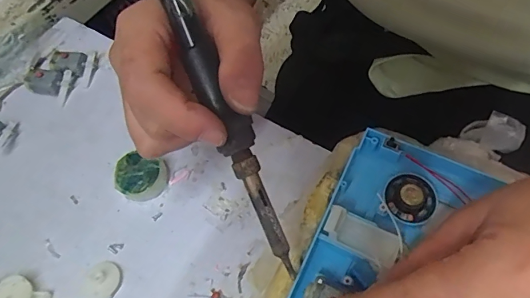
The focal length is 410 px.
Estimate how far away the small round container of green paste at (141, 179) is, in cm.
28.7
